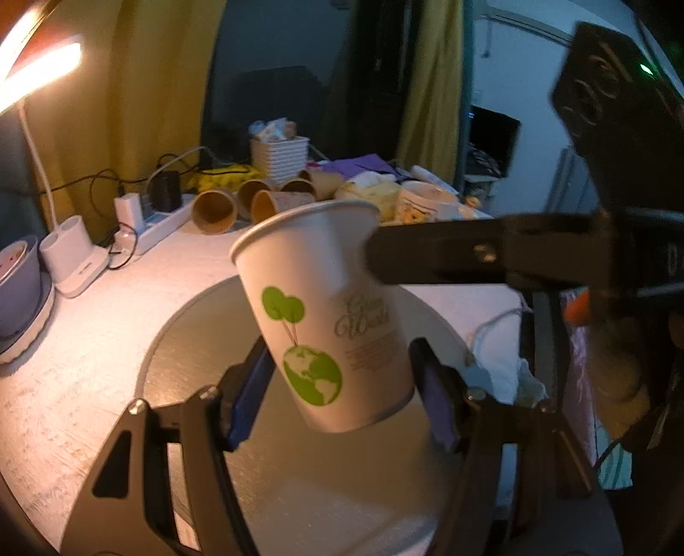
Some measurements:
depth to the grey disc at <299, 479> (inches)	5.2
the cup at <325, 317> distance to camera (inches)	3.4
point <256, 310> range from camera (inches)	3.8
farther object (point <388, 381> | point <269, 422>)	point <269, 422>
